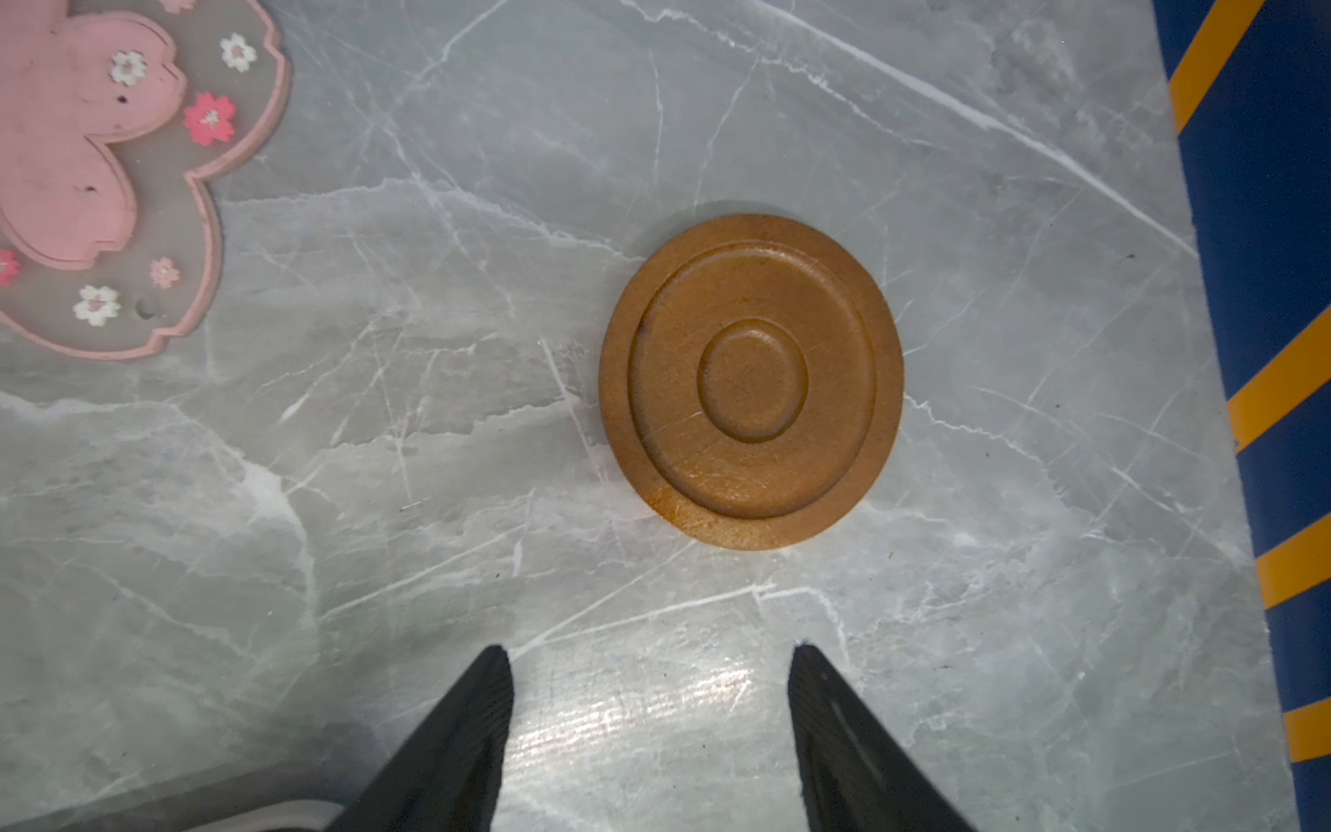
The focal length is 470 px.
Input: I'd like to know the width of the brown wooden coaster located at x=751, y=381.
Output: A gripper closing on the brown wooden coaster located at x=751, y=381 needs an opening of about 0.109 metres.
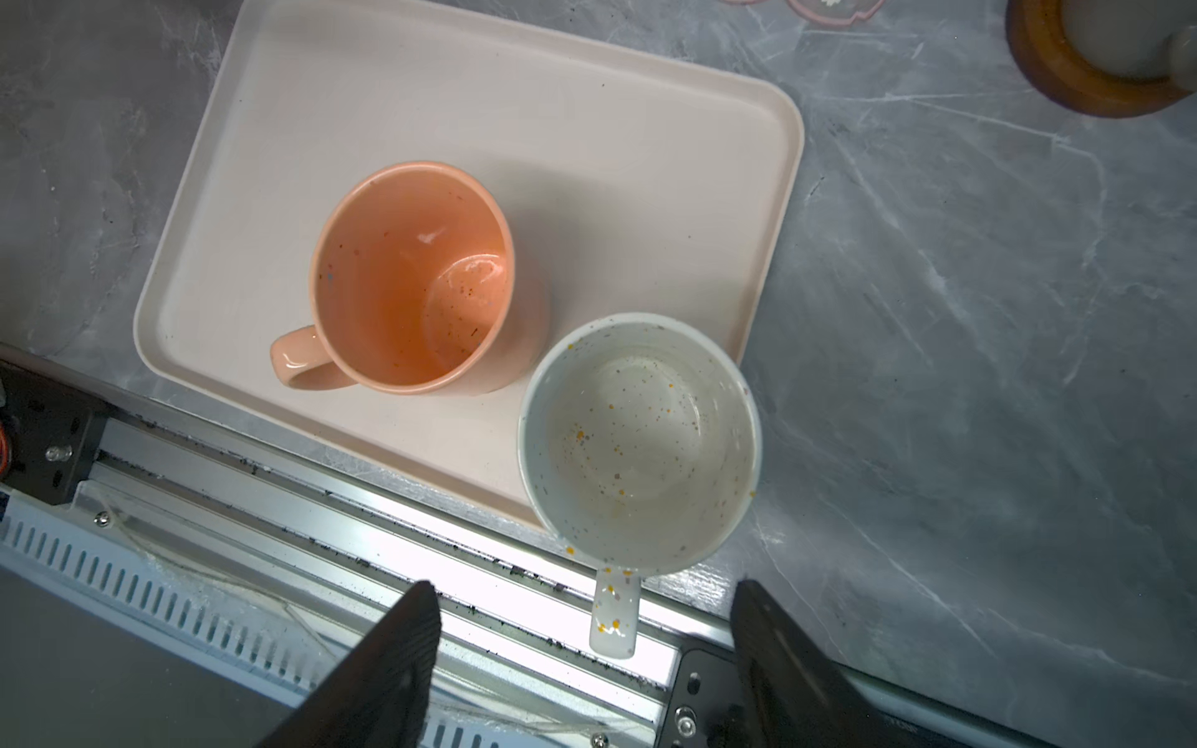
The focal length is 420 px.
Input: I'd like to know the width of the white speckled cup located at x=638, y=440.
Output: A gripper closing on the white speckled cup located at x=638, y=440 needs an opening of about 0.086 metres.
